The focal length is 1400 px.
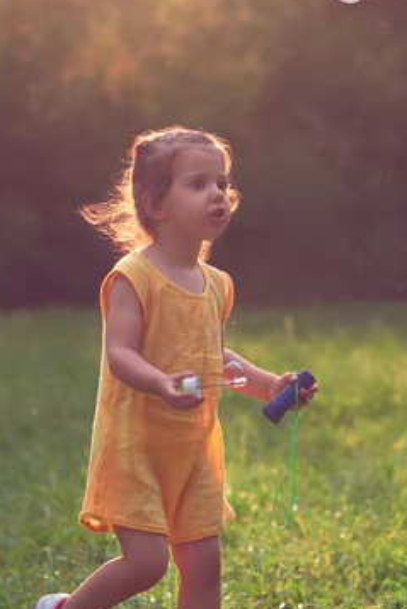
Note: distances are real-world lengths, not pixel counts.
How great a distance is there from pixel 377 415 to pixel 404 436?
2.59 ft

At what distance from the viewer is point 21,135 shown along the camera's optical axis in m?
17.5

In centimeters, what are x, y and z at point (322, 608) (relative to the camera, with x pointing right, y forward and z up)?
(34, 394, -86)

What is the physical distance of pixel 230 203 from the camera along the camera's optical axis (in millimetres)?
3413

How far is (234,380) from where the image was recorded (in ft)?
10.7

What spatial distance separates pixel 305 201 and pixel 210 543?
14.3 metres

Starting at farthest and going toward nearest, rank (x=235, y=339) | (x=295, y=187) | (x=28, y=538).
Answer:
1. (x=295, y=187)
2. (x=235, y=339)
3. (x=28, y=538)

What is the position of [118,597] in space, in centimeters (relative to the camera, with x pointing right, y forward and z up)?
(-20, 329, -69)

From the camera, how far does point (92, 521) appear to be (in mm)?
3338

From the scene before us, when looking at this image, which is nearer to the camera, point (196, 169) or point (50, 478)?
point (196, 169)

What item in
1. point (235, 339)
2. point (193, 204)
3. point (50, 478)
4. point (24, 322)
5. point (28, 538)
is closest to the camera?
point (193, 204)

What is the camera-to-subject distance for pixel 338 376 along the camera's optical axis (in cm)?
871

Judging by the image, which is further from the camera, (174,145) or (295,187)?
(295,187)

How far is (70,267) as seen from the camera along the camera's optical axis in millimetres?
17668

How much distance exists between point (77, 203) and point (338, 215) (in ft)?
10.7

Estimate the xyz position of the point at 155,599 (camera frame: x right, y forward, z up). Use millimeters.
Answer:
(-139, 4071, -862)

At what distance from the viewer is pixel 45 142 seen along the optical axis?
17.6 meters

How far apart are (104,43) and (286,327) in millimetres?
7417

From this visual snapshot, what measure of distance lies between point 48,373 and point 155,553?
6.48 m

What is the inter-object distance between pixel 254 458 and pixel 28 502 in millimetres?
1174

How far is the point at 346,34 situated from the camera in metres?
11.7

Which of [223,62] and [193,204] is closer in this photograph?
[193,204]

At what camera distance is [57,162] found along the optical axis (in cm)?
1754
